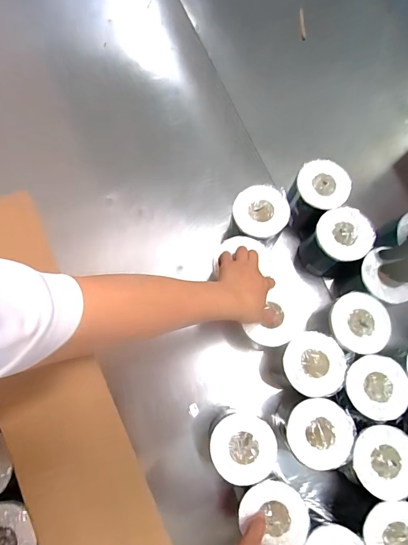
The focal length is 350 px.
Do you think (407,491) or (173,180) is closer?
(407,491)

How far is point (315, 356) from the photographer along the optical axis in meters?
0.525

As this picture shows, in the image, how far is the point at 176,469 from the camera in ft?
2.659

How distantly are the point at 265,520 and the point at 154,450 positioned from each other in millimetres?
407

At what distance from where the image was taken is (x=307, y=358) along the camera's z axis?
20.65 inches

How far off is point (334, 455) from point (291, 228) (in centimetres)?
40.3

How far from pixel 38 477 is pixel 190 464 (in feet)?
1.938

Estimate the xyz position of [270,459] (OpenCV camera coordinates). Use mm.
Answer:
(94, 267, 497)

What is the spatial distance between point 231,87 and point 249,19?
7.49 inches

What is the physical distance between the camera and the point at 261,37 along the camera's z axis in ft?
3.564

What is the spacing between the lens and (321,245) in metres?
0.578

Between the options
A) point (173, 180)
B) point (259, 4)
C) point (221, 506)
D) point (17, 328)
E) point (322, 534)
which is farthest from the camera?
point (259, 4)

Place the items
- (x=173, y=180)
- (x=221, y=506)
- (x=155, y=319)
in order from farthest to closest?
(x=173, y=180) → (x=221, y=506) → (x=155, y=319)

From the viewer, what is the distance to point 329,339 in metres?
0.530

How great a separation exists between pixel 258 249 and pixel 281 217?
73 mm

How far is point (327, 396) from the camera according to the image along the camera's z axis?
1.670ft

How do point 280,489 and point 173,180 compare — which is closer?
point 280,489

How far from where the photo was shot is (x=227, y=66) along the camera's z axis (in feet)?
3.683

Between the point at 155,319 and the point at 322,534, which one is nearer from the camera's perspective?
the point at 155,319

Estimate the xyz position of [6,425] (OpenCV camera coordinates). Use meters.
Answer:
(-0.170, 0.131, 0.298)

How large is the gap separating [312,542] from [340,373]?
22.6cm

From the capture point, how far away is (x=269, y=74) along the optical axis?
3.791 feet

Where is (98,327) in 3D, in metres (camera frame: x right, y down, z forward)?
(-0.087, 0.045, 0.289)
